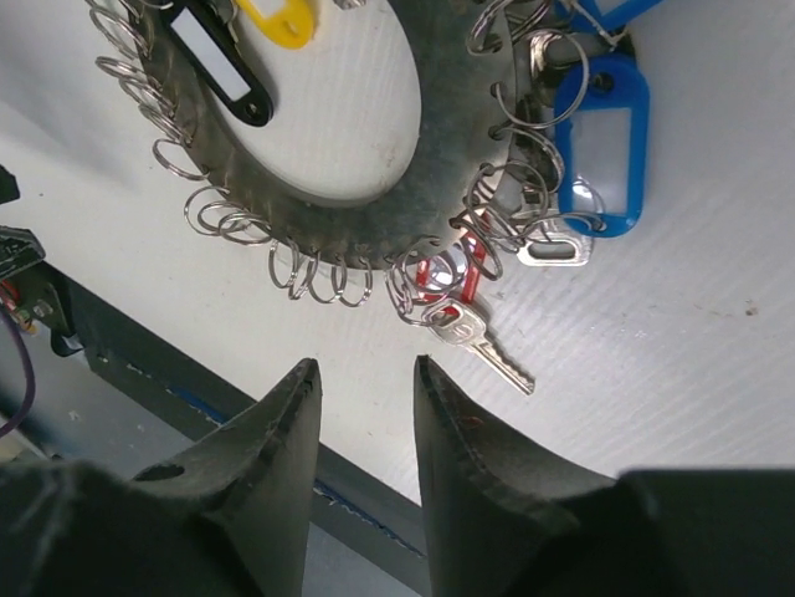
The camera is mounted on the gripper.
To centre the blue tag at pixel (601, 185) by trimming the frame, which side should I trim, left or right?

Left.

To bring the blue tag at pixel (601, 185) toward the yellow tag at pixel (295, 34), should the gripper drag it leftward in the image?

Yes.

Sweeping your gaze down the frame from its upper edge, which would you notice first, the yellow tag at pixel (295, 34) or the blue tag at pixel (601, 185)?

The yellow tag.

